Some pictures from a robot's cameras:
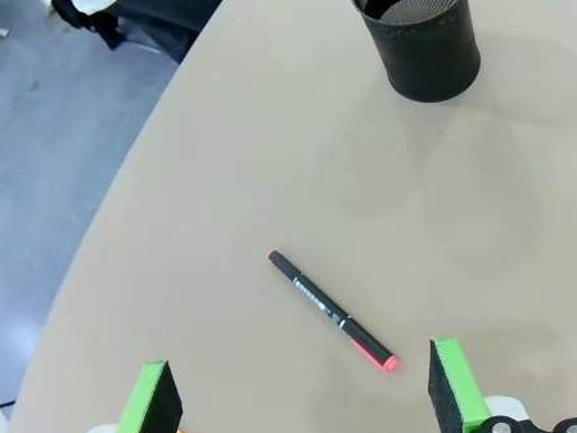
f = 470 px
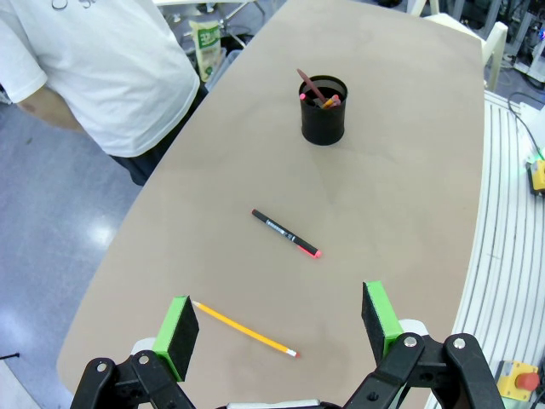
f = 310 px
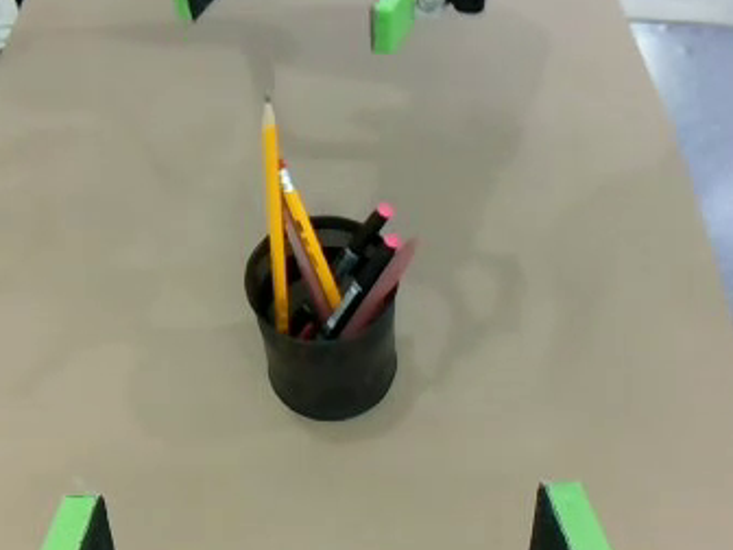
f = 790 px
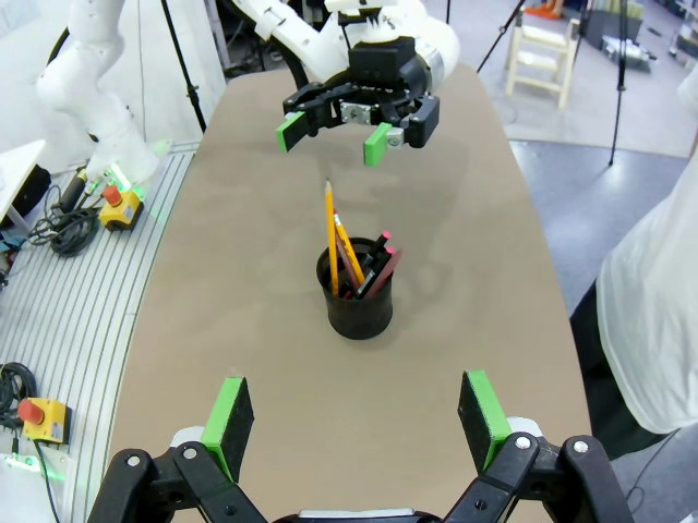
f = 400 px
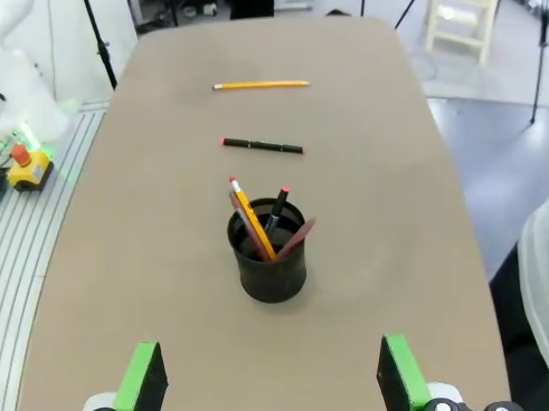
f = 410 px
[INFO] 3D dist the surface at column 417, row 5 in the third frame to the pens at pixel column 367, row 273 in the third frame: 0.15 meters
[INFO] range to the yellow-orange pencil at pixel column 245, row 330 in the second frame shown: 0.44 meters
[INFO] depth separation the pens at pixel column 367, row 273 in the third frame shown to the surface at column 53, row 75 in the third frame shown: 0.25 meters
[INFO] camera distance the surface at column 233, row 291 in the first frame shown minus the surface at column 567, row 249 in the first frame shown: 0.11 meters
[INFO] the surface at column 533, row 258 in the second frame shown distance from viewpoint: 0.53 meters
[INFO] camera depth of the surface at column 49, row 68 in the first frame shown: 2.58 meters
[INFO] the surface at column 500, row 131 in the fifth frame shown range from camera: 2.01 meters
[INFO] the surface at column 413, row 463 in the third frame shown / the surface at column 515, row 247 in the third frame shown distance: 0.18 meters
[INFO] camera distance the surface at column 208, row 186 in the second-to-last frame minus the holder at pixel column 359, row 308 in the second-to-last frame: 0.24 meters
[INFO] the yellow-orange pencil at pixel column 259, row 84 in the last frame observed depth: 0.74 meters
